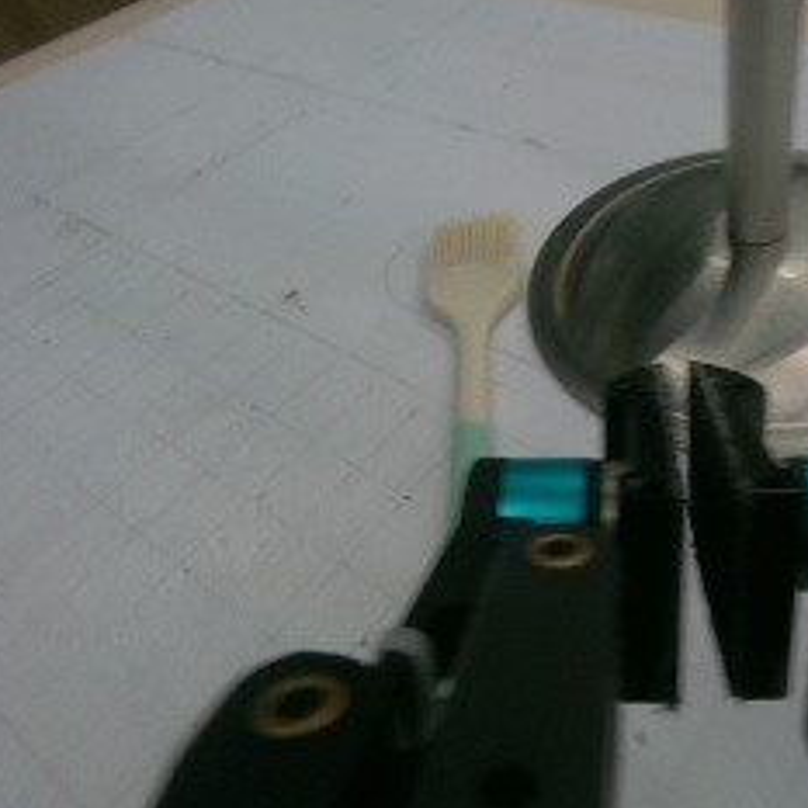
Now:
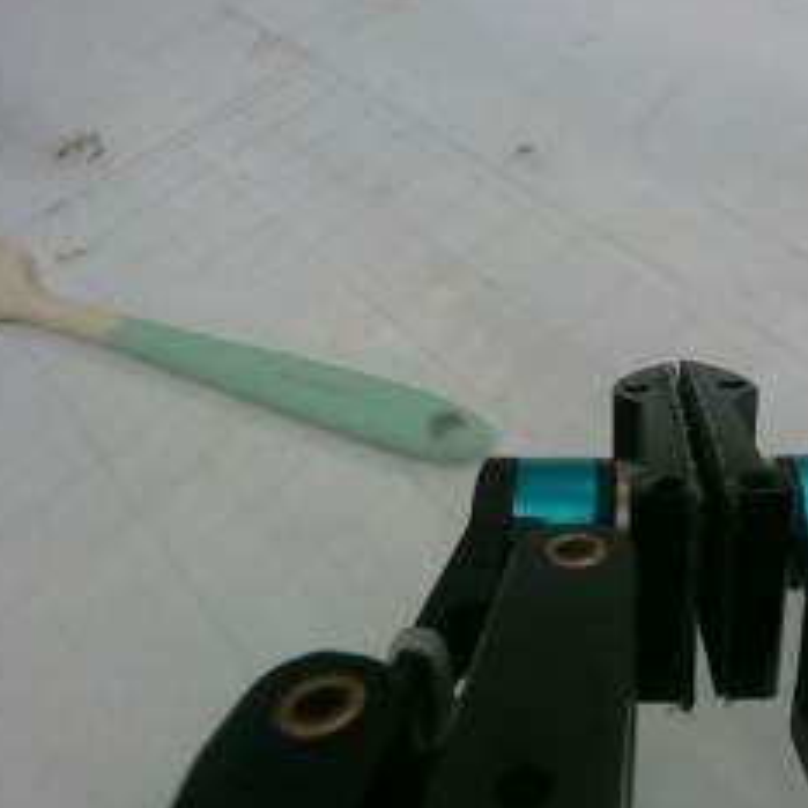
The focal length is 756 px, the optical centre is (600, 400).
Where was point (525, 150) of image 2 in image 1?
[291, 296]
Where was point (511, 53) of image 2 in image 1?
[285, 217]
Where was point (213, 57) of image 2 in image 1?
[22, 242]
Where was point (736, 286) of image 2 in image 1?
[453, 383]
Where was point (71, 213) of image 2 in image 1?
out of view
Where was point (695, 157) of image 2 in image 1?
[428, 286]
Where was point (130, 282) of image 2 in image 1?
out of view
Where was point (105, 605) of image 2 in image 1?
out of view
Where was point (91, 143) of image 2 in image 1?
out of view
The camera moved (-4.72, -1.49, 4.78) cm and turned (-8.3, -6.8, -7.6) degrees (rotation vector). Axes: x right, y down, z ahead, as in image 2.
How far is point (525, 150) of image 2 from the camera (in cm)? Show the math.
In image 1: (291, 296)
Lens distortion: small
With the camera's turn undone = (291, 296) rotated by (8.3, 6.8, 7.6) degrees = (406, 154)
Parallax in x = 406 - 525 = -119 px
Pixels from centre = 406 - 600 = -194 px
Depth = (focal length × move right - pixels from centre × move ahead) / parallax = (756 × (-4.72) - (-194) × 4.78) / (-119) = (-3568.32 - (-927.32)) / (-119) = -2641 / (-119) = 22.2 cm
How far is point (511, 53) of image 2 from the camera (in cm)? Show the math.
In image 1: (285, 217)
Lens distortion: small
With the camera's turn undone = (285, 217) rotated by (8.3, 6.8, 7.6) degrees = (407, 71)
Parallax in x = 407 - 511 = -104 px
Pixels from centre = 407 - 600 = -193 px
Depth = (focal length × move right - pixels from centre × move ahead) / parallax = (756 × (-4.72) - (-193) × 4.78) / (-104) = (-3568.32 - (-922.54)) / (-104) = -2645.78 / (-104) = 25.4 cm
